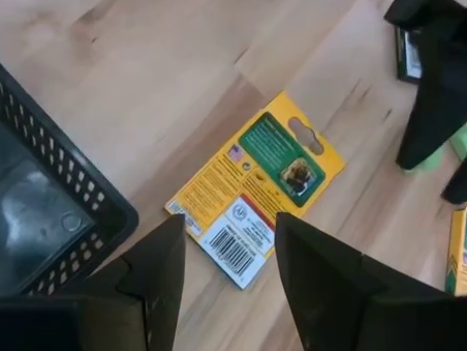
By how much, and which way, is the box @ (258, 191) off to the side of the gripper? Roughly is fine.
Answer:
1 inch to the right
how far forward must the claw go to be level with the box @ (258, 191)
Roughly is fine.
Answer:
4 inches
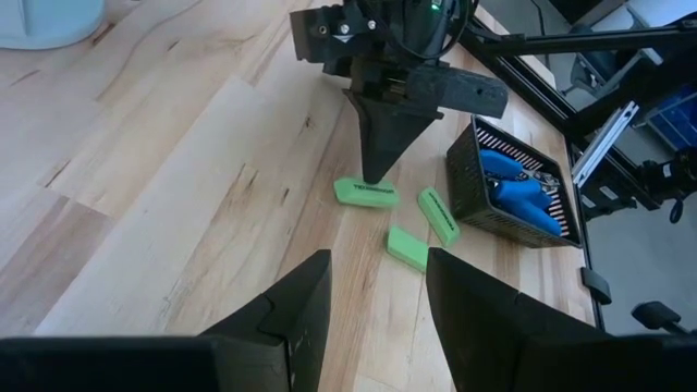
how far forward must the claw go to be level with the green eraser @ (365, 193)
Roughly is fine.
Answer:
7 inches
